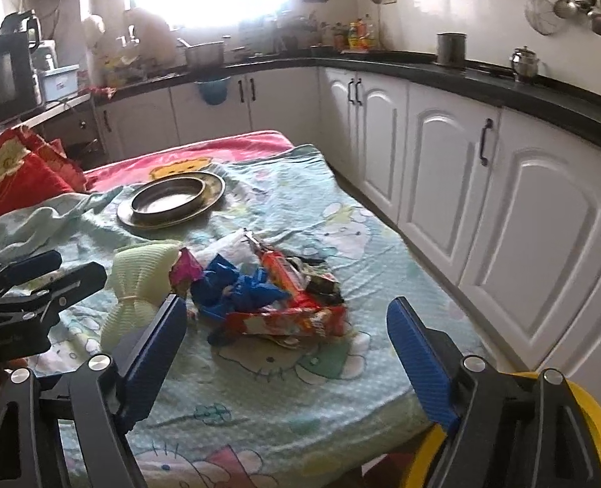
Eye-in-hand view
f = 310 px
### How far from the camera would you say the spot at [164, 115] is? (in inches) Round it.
Approximately 56 inches

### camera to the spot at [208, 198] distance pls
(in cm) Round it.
Approximately 49 centimetres

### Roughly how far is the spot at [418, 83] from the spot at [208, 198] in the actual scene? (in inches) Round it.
Approximately 31 inches

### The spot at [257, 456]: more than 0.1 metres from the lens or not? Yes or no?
Yes

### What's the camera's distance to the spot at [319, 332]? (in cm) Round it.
Approximately 26 centimetres

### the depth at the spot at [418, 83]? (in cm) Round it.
Approximately 84 centimetres

